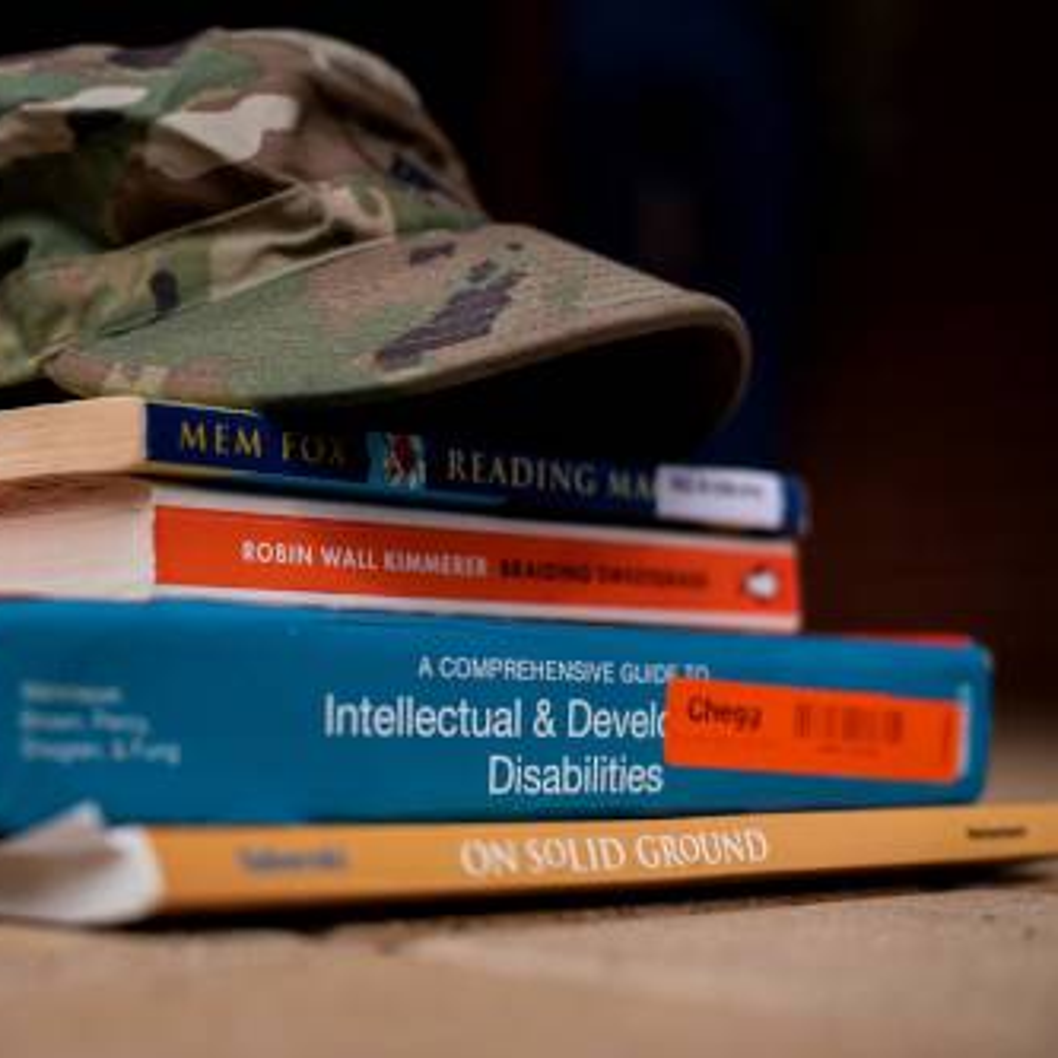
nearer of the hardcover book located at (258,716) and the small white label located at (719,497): The hardcover book
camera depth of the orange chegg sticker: 0.868 m
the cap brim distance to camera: 0.778 m
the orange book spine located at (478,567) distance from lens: 0.833 m
